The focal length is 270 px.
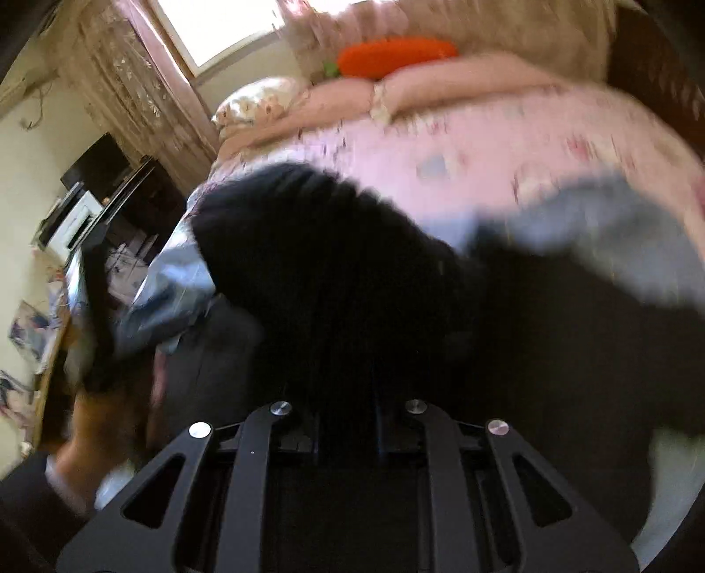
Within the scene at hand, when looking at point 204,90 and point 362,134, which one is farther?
point 204,90

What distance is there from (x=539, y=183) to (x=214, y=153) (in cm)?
155.9

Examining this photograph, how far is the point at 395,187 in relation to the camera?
512 millimetres

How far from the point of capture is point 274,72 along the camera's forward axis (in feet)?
3.182

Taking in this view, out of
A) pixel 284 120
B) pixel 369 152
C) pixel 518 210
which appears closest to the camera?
pixel 518 210

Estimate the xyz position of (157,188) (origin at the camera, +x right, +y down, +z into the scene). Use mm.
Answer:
(-1257, -657, 1373)

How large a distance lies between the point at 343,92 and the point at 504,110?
0.563m

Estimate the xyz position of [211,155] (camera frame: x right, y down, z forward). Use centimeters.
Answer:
(-78.9, -76.7, 129.0)

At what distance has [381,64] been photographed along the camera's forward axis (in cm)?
78.7

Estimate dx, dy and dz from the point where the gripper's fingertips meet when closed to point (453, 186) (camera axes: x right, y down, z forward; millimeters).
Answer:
(194, -225, 325)

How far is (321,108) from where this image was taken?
2.684ft

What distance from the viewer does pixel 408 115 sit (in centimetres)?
68.2

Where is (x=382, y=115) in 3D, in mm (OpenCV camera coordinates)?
(109, -547, 733)

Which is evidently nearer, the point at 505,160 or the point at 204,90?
the point at 505,160

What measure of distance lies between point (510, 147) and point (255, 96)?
90.9 cm

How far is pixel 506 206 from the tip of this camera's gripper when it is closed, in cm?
40.9

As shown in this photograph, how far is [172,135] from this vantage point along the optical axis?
112.1 cm

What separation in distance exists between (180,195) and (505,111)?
1.868 metres

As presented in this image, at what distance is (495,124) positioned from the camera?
1.691 ft

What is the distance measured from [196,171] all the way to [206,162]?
13.3cm

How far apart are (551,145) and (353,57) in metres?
0.842

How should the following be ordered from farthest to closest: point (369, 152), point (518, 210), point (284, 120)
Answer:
point (284, 120) → point (369, 152) → point (518, 210)

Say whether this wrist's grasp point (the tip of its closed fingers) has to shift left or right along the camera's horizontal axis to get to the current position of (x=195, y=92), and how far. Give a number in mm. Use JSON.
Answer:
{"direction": "left", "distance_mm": 821}

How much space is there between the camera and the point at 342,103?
0.797 meters

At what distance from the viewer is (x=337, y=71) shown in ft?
2.918
